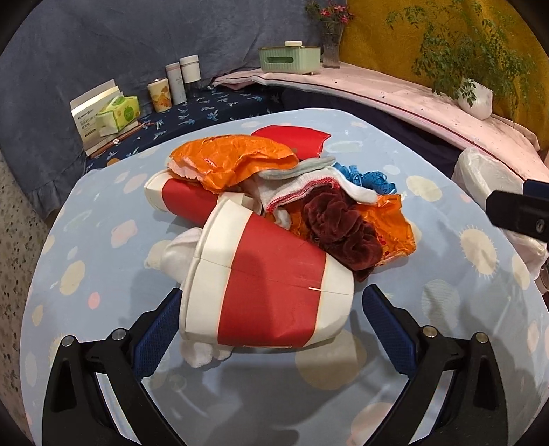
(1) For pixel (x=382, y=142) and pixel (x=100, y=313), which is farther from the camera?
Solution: pixel (x=382, y=142)
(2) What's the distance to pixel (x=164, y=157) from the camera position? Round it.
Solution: roughly 13 in
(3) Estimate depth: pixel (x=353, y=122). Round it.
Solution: roughly 15 in
